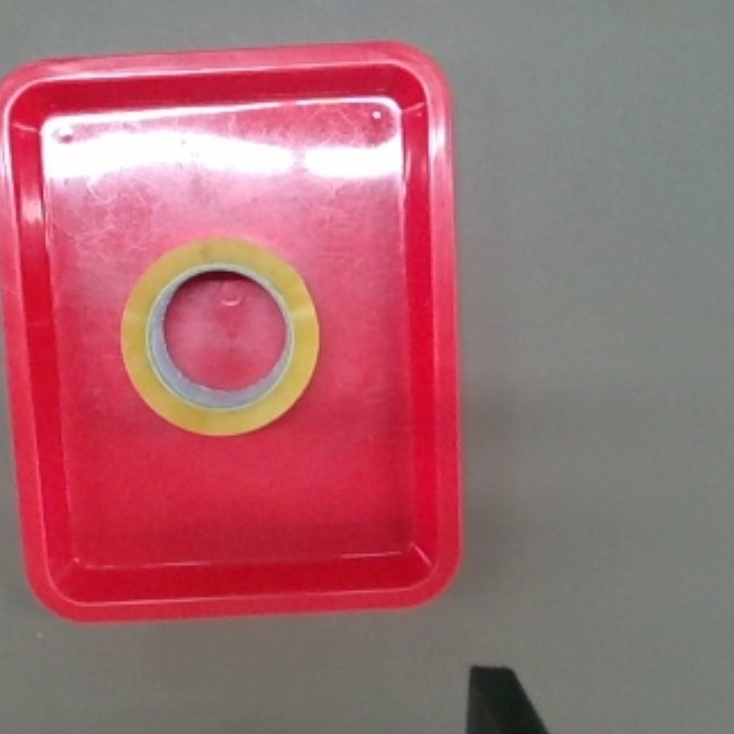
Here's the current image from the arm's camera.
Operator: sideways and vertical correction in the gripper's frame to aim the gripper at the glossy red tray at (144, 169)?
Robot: 6.4 centimeters left, then 13.4 centimeters up
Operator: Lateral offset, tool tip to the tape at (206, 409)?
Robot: 2.5 centimeters left
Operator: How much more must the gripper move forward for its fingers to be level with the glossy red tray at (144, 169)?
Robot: 38.7 centimeters
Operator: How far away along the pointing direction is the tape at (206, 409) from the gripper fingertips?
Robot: 34.0 centimeters
